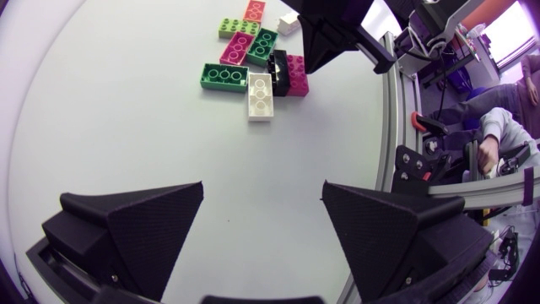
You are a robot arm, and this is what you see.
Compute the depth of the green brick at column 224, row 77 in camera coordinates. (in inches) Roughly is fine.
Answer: 10 in
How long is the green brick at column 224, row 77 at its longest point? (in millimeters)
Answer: 65 mm
